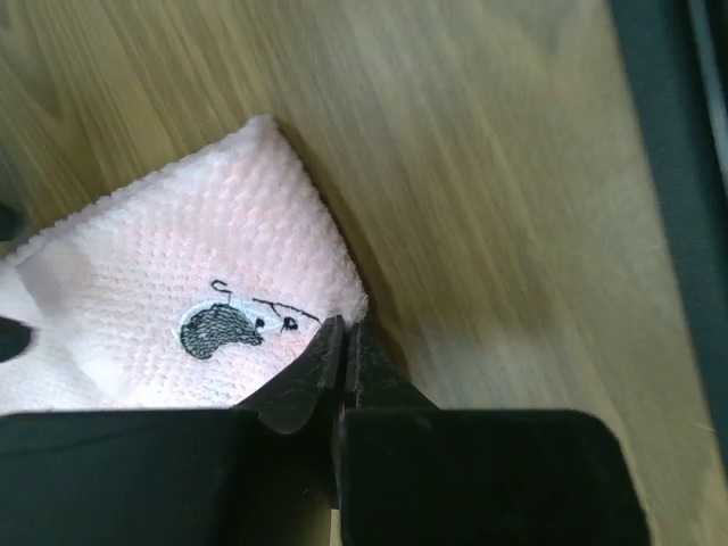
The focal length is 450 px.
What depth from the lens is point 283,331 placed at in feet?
0.526

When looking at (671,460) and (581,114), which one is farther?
(671,460)

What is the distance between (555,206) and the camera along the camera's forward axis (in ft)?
0.434

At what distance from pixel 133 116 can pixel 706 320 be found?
20.4 cm

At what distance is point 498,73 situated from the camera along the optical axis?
0.125 m

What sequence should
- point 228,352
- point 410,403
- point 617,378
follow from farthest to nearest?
point 228,352
point 617,378
point 410,403

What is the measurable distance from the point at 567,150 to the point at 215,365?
0.474ft

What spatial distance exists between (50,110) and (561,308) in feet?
0.671

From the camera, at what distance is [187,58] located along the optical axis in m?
0.150

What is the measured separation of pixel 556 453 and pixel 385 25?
13.1cm

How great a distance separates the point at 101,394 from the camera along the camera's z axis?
20.3cm

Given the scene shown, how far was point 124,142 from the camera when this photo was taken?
0.553 feet

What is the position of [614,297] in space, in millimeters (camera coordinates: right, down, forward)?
(76, 6, 136)

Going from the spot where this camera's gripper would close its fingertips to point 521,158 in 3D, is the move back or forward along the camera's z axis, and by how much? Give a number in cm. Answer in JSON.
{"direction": "back", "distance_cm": 1.9}

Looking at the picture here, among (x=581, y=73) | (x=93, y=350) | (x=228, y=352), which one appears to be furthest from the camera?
(x=93, y=350)

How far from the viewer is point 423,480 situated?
31mm

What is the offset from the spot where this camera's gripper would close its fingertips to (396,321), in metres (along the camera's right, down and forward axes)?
(0.016, -0.001, 0.011)

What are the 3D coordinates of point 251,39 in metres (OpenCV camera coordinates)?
(-0.037, -0.077, 0.142)

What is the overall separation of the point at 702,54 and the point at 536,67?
0.128 feet

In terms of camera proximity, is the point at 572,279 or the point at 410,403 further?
the point at 572,279

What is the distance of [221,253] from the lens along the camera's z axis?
0.155 meters

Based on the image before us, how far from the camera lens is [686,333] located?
0.438ft

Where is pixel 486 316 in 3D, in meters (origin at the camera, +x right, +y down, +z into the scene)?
(0.040, 0.013, 0.150)

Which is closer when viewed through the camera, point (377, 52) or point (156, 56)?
point (377, 52)

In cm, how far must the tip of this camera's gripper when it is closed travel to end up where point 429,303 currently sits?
2.9

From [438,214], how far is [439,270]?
19 millimetres

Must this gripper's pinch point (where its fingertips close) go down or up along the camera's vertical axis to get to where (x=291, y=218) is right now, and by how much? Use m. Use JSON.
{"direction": "up", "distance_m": 0.036}
